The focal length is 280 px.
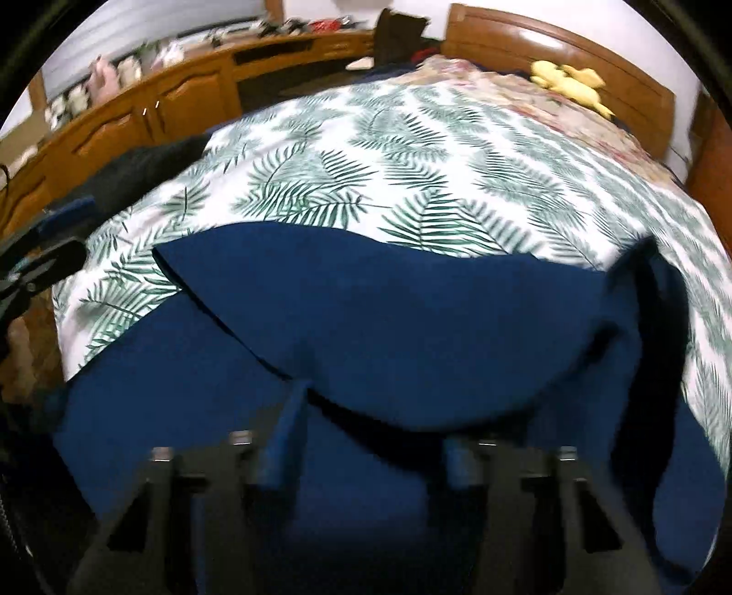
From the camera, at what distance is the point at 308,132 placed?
0.355m

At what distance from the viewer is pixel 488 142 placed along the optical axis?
0.361 m

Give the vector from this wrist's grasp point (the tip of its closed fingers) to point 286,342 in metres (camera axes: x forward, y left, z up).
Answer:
(0.003, 0.036, 0.023)

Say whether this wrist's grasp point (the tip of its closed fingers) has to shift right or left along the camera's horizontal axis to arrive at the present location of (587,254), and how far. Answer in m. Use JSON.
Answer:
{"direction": "right", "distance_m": 0.205}

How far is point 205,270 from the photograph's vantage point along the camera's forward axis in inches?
6.37

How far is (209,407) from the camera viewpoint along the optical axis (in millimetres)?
114

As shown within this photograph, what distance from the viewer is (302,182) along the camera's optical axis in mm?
262

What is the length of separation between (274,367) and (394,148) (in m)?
0.305

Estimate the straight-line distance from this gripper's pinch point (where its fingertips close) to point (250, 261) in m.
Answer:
0.102

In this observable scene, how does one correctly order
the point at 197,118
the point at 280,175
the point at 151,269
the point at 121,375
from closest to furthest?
the point at 121,375
the point at 151,269
the point at 280,175
the point at 197,118

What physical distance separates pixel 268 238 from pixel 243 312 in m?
0.056

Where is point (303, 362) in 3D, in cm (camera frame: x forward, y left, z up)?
(12.4, 2.5, -2.1)

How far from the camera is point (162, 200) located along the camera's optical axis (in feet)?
0.837

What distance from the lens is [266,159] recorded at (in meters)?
0.300

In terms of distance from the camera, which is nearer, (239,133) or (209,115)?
(239,133)

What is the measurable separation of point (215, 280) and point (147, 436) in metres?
0.097

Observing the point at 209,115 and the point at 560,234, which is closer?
the point at 560,234

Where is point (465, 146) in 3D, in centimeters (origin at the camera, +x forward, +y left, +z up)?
(33.7, -14.4, 23.0)

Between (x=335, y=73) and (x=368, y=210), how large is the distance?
4.934 feet

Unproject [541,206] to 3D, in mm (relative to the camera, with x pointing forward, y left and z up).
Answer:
(246, -188, 111)

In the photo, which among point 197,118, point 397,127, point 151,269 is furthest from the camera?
point 197,118

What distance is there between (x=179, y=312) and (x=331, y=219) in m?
0.131

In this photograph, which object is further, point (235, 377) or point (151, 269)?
point (151, 269)

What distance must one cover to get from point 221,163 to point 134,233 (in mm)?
139

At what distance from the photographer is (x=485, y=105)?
55.8 centimetres

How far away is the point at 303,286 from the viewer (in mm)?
151
